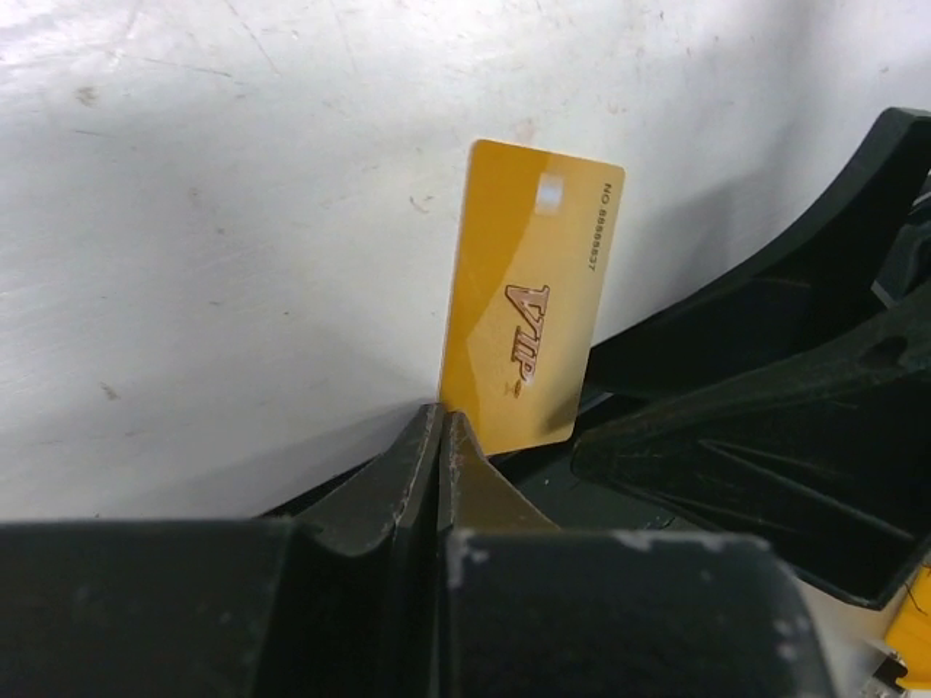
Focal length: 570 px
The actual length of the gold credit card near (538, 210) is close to 3.4 inches.
